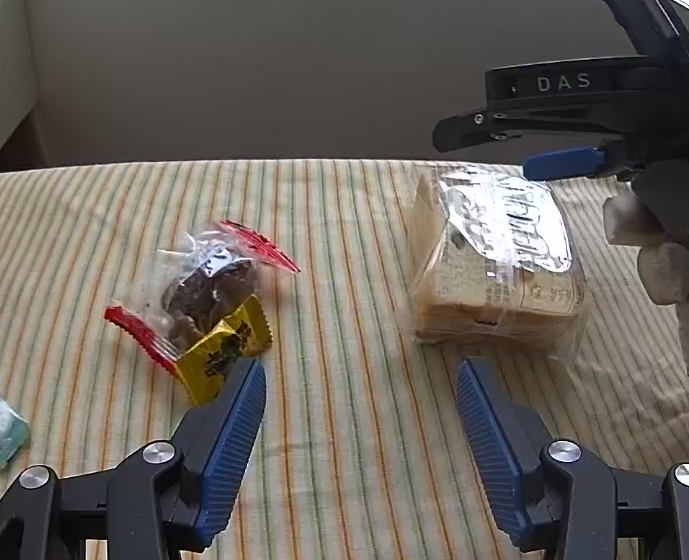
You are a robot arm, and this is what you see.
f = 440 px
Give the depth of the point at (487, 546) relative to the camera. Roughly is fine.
about 14 centimeters
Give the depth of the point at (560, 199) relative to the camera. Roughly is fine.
about 30 centimeters
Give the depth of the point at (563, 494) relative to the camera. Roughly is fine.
about 7 centimeters
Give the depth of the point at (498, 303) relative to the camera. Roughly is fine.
about 18 centimeters
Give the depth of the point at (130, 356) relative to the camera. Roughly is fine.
about 18 centimeters
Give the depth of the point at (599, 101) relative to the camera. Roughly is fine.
about 13 centimeters
